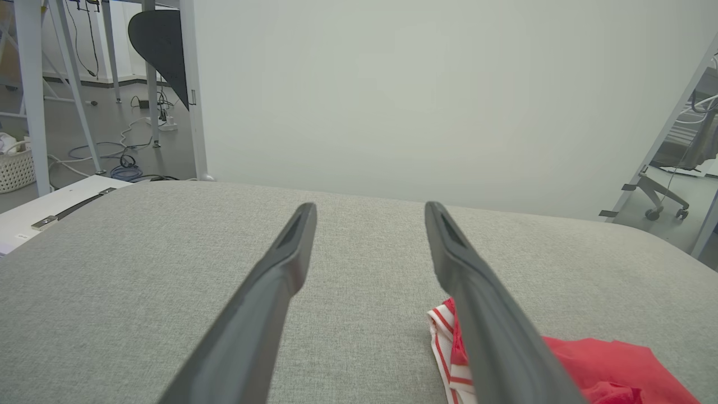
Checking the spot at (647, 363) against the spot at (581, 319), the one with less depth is the spot at (647, 363).
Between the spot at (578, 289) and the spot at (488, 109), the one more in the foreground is the spot at (578, 289).
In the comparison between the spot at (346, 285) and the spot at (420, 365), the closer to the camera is the spot at (420, 365).
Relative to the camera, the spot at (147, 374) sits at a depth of 18.8 cm.
